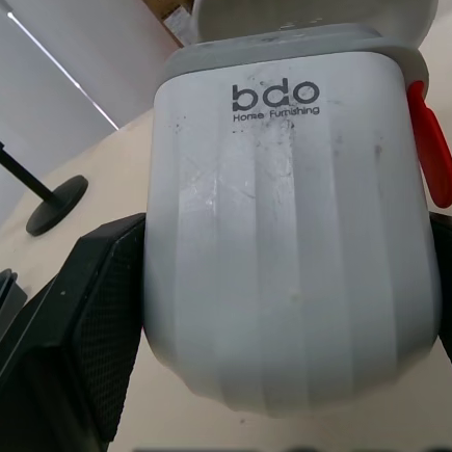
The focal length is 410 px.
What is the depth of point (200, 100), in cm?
9.1
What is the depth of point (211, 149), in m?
0.085
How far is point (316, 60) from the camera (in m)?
0.088
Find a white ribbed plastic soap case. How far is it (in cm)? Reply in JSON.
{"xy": [289, 233], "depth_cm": 7.3}
